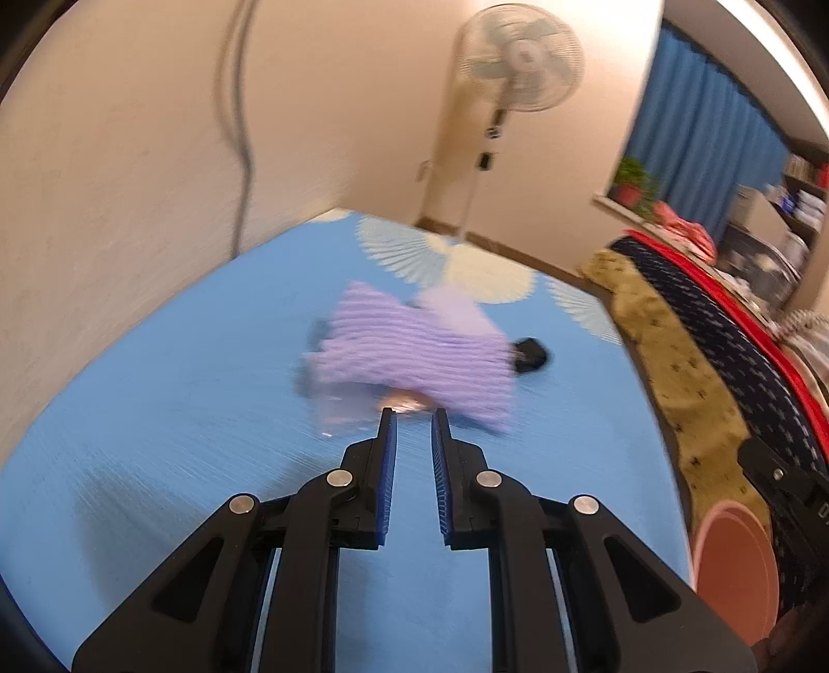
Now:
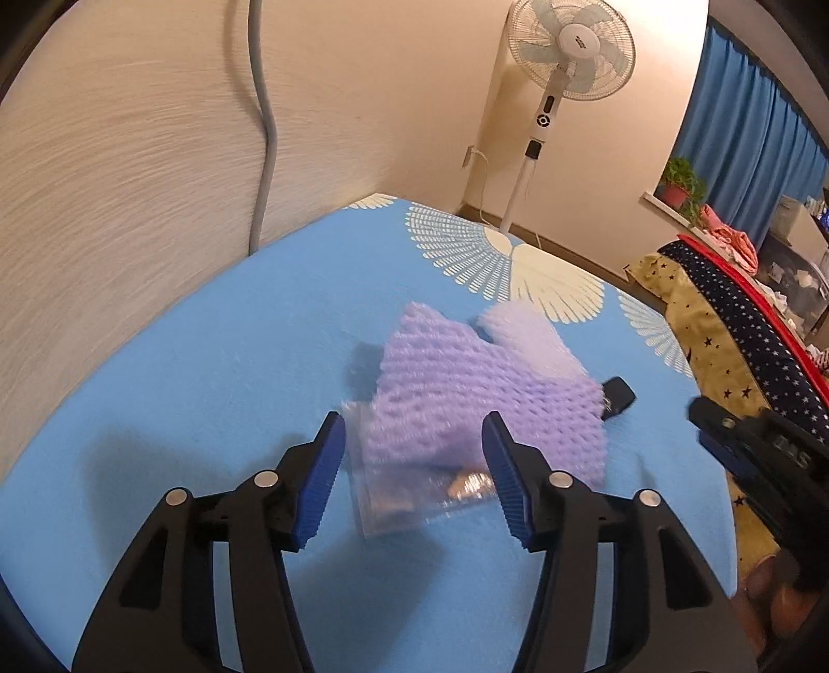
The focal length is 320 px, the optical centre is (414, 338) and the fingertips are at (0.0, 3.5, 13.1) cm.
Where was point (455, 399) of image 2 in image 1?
[382, 343]
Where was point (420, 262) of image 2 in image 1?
[368, 262]
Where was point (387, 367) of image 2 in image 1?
[332, 325]
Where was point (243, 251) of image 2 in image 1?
[226, 257]
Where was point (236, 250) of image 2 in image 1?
[221, 256]
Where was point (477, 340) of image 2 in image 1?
[401, 305]
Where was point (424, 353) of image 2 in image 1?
[359, 313]
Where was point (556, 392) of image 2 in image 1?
[466, 342]
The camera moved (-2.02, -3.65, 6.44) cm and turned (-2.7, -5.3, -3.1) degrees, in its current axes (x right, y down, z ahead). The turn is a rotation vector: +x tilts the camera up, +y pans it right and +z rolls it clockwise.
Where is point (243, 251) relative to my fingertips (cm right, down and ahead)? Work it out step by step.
Match in image 1: (226, 257)
Lens distortion: too large to triangulate
Depth ≈ 22.3 cm
Right of the camera ≈ -13.7 cm
Down from the camera ≈ -6.9 cm
From the fingertips = (right, down, depth) - fingertips = (-13.7, -6.9, 22.3) - (0.0, 3.5, 13.1) = (-13.7, -10.4, 9.2) cm
Between the fingers? no
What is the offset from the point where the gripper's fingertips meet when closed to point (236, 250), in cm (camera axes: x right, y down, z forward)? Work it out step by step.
Match in image 1: (221, 256)
Lens distortion: too large to triangulate
Depth ≈ 21.4 cm
Right of the camera ≈ -13.8 cm
Down from the camera ≈ -6.8 cm
From the fingertips = (right, down, depth) - fingertips = (-13.8, -6.8, 21.4) - (0.0, 3.5, 13.1) = (-13.8, -10.3, 8.3) cm
Between the fingers? no
